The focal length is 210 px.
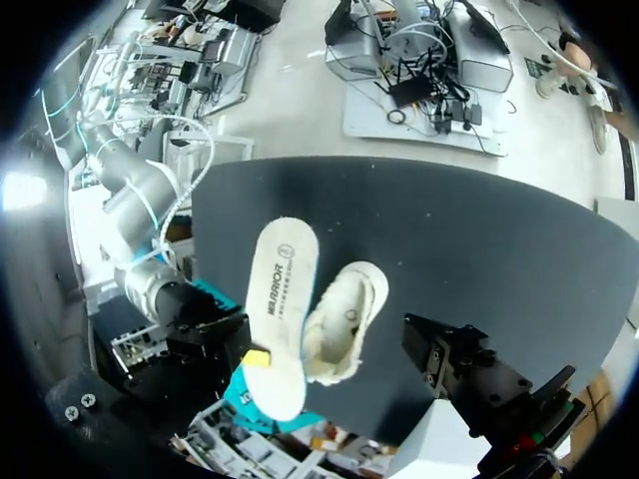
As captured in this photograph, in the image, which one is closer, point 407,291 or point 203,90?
point 407,291

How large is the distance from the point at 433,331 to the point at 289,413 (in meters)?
0.222

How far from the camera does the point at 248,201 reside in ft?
1.382

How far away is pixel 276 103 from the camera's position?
1.195 m

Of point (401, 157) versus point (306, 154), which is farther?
point (306, 154)

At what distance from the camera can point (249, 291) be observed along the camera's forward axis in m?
0.200

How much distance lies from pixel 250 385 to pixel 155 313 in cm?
17.2

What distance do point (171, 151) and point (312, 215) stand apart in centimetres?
113.0

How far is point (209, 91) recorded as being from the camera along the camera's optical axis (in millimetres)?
1426

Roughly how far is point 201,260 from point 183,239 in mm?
768

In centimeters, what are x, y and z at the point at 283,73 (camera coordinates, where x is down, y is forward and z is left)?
(-123.0, 111.2, 29.9)

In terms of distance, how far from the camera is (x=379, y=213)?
0.923 ft

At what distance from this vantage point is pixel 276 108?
47.42 inches

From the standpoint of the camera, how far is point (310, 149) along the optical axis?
1.130 metres

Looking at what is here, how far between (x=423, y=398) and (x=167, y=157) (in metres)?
1.445

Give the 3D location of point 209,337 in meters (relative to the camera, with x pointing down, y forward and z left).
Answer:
(0.036, 0.068, 0.045)

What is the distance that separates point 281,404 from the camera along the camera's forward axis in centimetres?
19.5

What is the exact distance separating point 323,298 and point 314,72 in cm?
136.5

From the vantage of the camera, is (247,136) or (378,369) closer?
(378,369)

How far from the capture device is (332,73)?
93.9 centimetres

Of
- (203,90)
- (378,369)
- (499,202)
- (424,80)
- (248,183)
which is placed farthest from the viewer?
(203,90)

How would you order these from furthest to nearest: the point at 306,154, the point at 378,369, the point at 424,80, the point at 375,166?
the point at 306,154 → the point at 424,80 → the point at 378,369 → the point at 375,166

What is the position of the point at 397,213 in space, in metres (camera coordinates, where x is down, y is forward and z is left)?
(-0.043, 0.268, -0.097)
